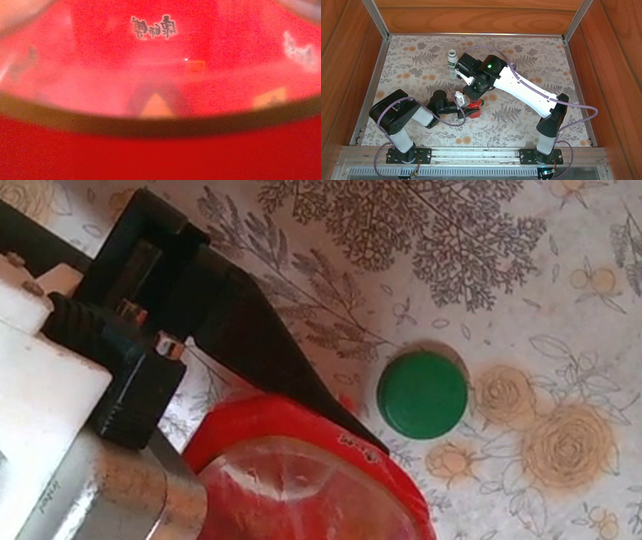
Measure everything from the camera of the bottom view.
Depth-wise, which is further back, the red bottle @ (317, 497) or the green cap @ (422, 394)? Tell me briefly.
Answer:
Looks like the green cap.
How wide is the green cap @ (422, 394) where the fingers would close on it (inches)? Tell me briefly.
Answer:
1.7 inches, roughly.
